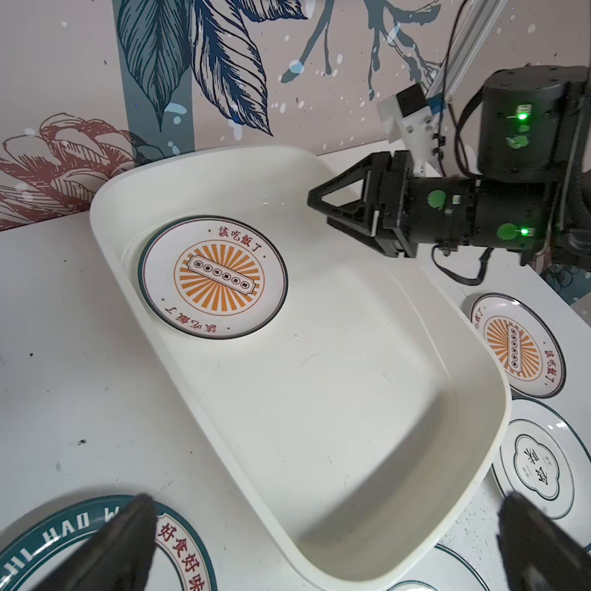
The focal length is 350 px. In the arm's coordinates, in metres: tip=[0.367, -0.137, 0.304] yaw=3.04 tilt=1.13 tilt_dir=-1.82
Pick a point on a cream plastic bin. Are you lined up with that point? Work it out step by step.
Cream plastic bin: at (351, 407)
Where the gripper would land, going straight down: (224, 569)
Gap right in the image: about 0.126 m
Gap up in the image: about 0.154 m
Image right, in the arm's axes = (cos(yaw), sin(yaw)) = (cos(3.04), sin(3.04)) = (-0.995, 0.101)
Image up, in the arm's axes = (-sin(yaw), cos(yaw)) = (-0.101, -0.995)
Move = gap right * image right + gap up * image up = 0.126 * (-0.995, 0.101) + 0.154 * (-0.101, -0.995) = (-0.141, -0.141) m
Goal = tip + move = (0.367, -0.137) + (-0.141, -0.141) = (0.226, -0.278) m
Distance to move = sqrt((-0.141)^2 + (-0.141)^2) = 0.199 m
Lined up (within 0.02 m)? 0.199 >= 0.02, so no
